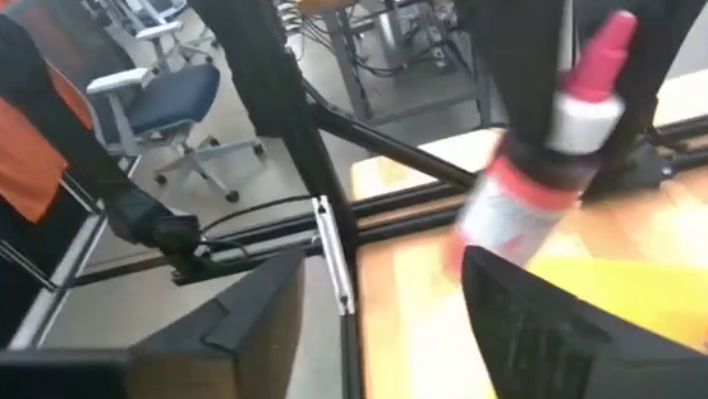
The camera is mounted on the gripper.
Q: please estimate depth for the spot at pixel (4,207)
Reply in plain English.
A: It's 2.0 meters away.
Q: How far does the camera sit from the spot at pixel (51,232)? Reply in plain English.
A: The spot at pixel (51,232) sits about 2.3 meters away.
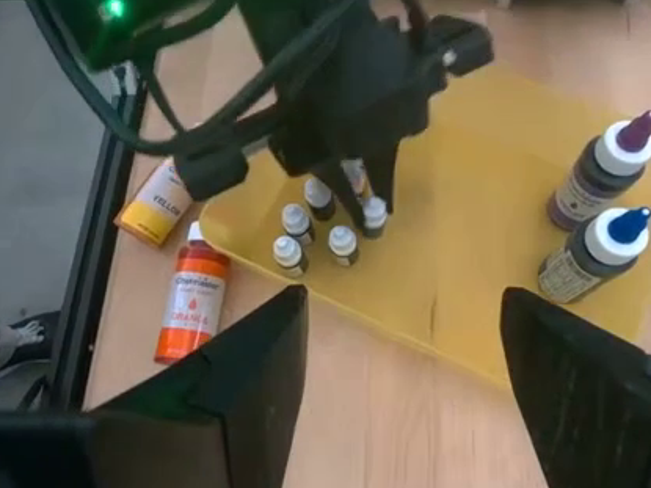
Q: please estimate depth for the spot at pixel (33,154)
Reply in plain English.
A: It's 1.5 meters away.
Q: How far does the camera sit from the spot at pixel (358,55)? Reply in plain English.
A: The spot at pixel (358,55) sits about 0.2 meters away.
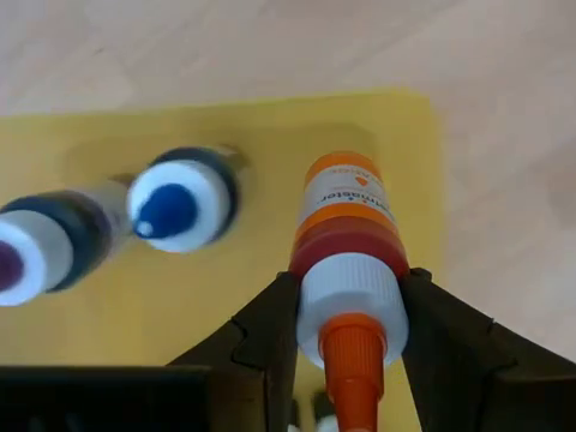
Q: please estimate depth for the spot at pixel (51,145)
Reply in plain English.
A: It's 0.2 meters away.
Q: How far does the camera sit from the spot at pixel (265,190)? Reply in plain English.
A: The spot at pixel (265,190) sits about 0.2 meters away.
